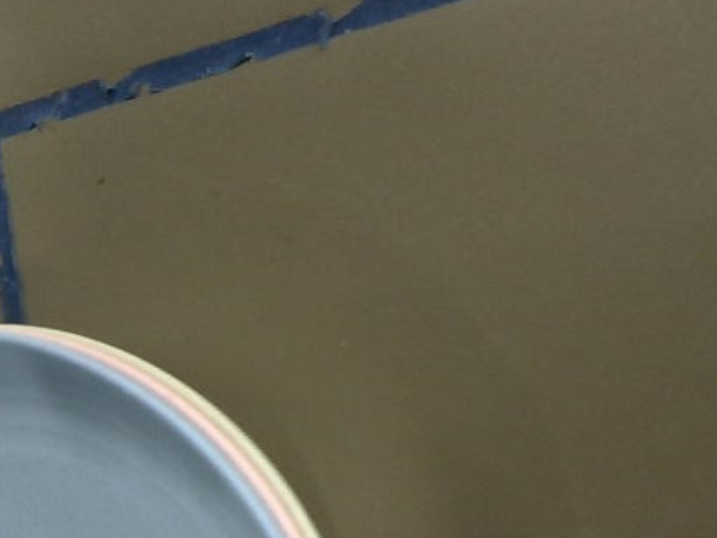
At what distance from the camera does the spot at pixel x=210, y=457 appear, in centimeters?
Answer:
~22.3 cm
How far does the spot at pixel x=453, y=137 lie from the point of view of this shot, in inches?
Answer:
~9.4 in
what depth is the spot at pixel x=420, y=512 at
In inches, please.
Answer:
~9.5 in
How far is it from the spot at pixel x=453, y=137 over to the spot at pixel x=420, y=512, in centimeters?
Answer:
~11.2 cm
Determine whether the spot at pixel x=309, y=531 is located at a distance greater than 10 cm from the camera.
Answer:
Yes
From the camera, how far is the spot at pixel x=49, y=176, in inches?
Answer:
~10.8 in
